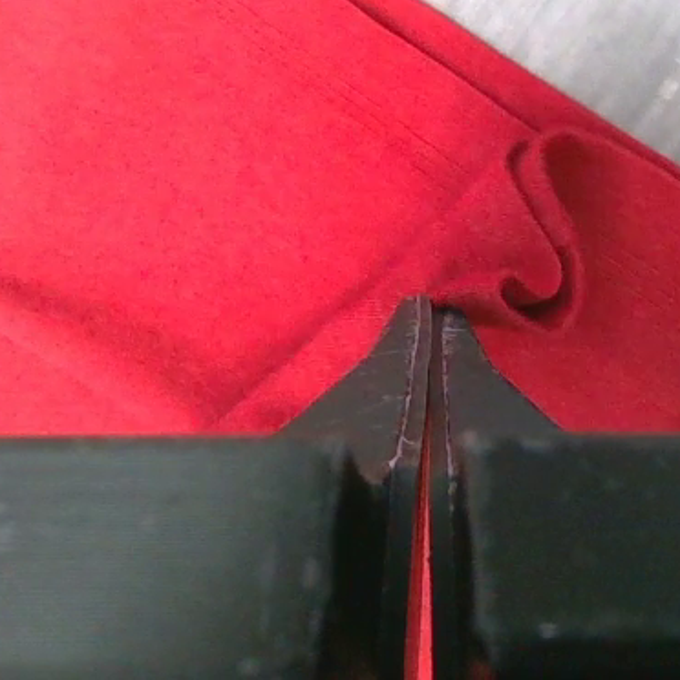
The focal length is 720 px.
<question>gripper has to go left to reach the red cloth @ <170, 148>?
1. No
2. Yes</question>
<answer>2</answer>
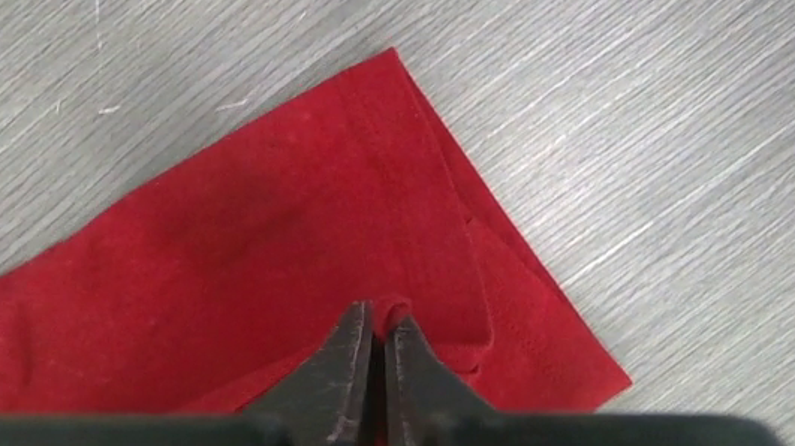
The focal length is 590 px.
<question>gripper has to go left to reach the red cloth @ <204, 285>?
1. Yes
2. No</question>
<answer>1</answer>
